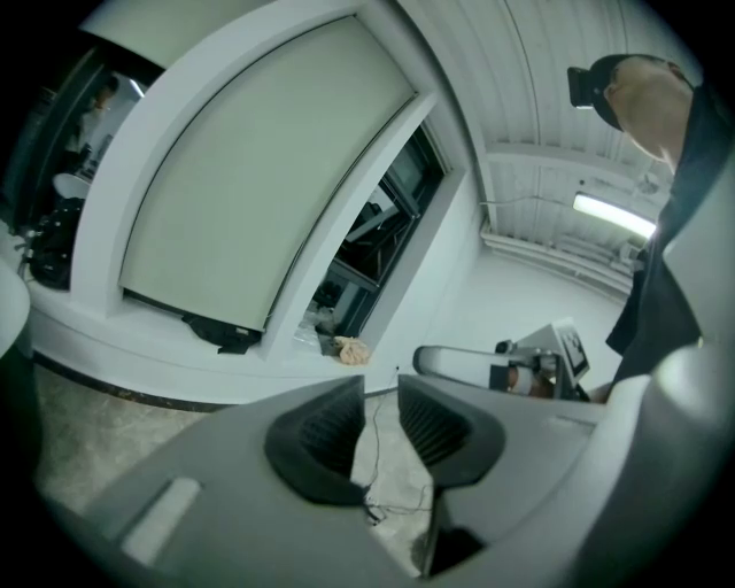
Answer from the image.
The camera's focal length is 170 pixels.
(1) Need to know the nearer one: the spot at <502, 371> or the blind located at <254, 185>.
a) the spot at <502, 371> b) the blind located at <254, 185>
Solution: a
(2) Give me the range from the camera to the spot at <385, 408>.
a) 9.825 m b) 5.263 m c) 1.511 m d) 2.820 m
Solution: c
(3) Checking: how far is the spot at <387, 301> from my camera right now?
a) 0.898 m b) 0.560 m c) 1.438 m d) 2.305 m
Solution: c
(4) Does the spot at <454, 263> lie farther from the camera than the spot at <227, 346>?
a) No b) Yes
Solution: b
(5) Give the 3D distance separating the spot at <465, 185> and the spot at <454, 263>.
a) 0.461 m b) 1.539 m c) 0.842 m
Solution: c
